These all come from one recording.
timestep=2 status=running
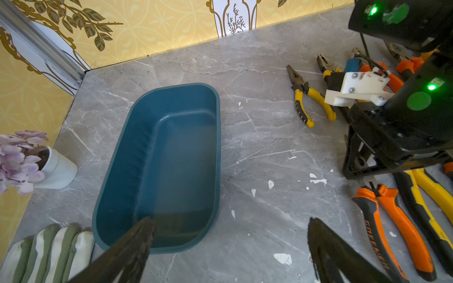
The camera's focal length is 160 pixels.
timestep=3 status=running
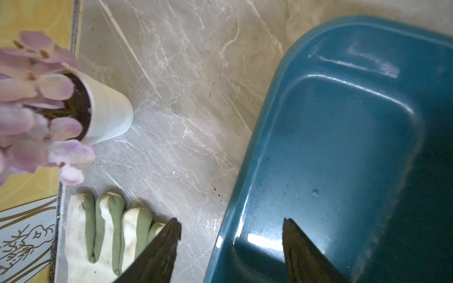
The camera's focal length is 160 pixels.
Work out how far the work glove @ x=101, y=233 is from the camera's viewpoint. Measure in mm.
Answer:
Relative to the camera, the work glove @ x=101, y=233 sits at a depth of 205 mm.
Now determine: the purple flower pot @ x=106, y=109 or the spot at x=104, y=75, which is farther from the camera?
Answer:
Of the purple flower pot @ x=106, y=109 and the spot at x=104, y=75, the one with the larger depth is the spot at x=104, y=75.
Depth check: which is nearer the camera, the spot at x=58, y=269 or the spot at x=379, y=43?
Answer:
Checking the spot at x=58, y=269 against the spot at x=379, y=43, the one with less depth is the spot at x=379, y=43.
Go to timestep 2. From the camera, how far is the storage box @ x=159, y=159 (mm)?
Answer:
The storage box @ x=159, y=159 sits 298 mm from the camera.
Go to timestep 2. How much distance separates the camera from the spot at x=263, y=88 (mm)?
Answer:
The distance from the camera to the spot at x=263, y=88 comes out to 351 mm.
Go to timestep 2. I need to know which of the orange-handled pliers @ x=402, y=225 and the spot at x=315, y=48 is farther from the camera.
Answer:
Depth comparison of the orange-handled pliers @ x=402, y=225 and the spot at x=315, y=48: the farther is the spot at x=315, y=48.
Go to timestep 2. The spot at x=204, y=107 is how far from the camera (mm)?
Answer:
The depth at the spot at x=204, y=107 is 333 mm.
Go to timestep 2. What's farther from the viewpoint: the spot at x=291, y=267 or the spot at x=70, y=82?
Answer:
Of the spot at x=291, y=267 and the spot at x=70, y=82, the more distant from the viewpoint is the spot at x=70, y=82.
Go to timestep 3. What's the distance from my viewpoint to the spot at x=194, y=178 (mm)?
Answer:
From where the picture was taken, the spot at x=194, y=178 is about 188 mm away.
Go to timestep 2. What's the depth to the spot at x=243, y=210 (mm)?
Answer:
The depth at the spot at x=243, y=210 is 238 mm.
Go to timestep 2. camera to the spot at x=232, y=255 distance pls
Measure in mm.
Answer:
The range from the camera to the spot at x=232, y=255 is 213 mm.
